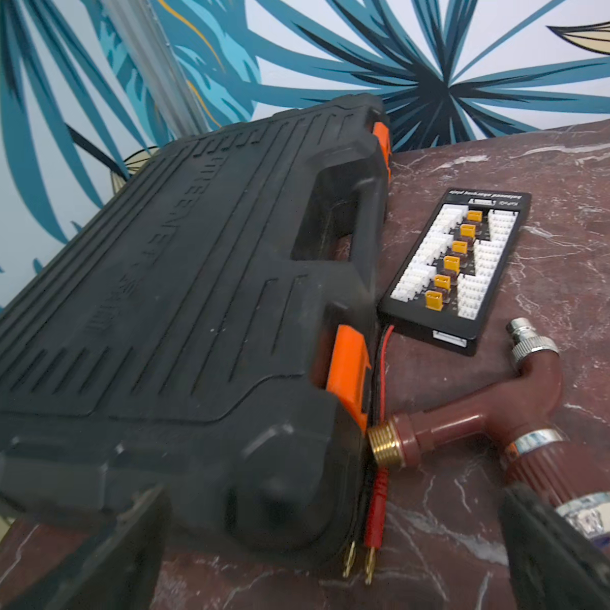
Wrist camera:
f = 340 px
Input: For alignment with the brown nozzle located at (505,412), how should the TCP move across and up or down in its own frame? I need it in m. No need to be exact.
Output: Move 0.08 meters right and 0.03 meters down.
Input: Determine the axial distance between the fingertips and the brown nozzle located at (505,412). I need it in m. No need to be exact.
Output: 0.06 meters forward.
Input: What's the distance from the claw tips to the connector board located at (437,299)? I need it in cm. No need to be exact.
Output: Estimated at 15 centimeters.
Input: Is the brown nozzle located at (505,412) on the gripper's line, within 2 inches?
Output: No.
